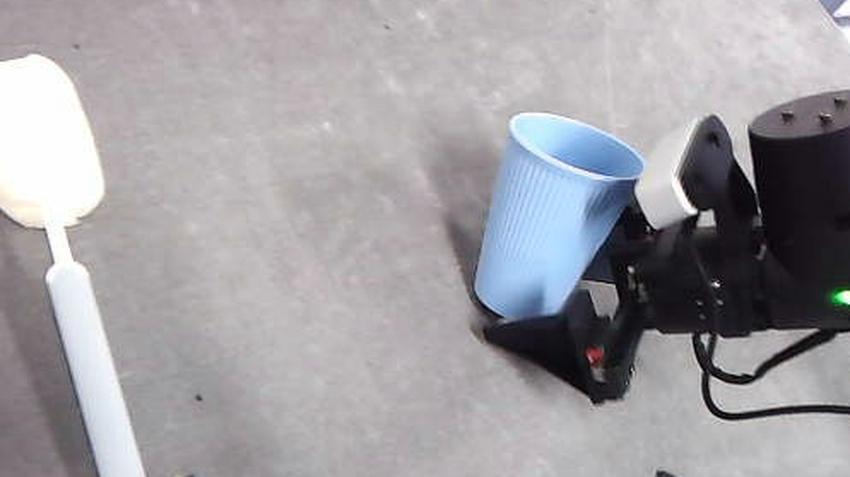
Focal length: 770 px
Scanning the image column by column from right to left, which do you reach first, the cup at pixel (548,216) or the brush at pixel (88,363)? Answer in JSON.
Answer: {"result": "the cup"}
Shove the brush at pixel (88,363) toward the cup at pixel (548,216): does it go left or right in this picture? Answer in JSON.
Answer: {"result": "right"}
